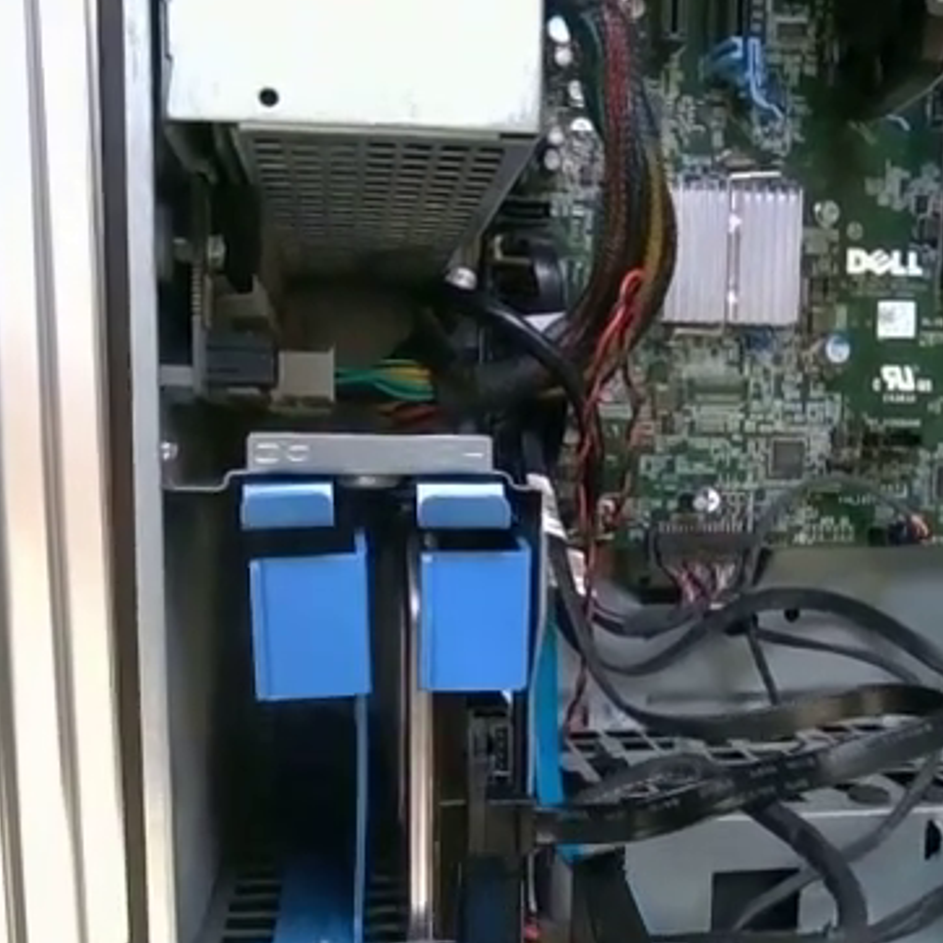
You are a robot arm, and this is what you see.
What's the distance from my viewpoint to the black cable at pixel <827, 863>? approximately 25.4 cm
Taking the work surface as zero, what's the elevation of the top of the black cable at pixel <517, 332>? approximately 9.0 cm
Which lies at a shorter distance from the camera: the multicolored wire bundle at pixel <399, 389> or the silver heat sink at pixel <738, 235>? the multicolored wire bundle
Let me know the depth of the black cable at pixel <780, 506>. approximately 33.4 cm
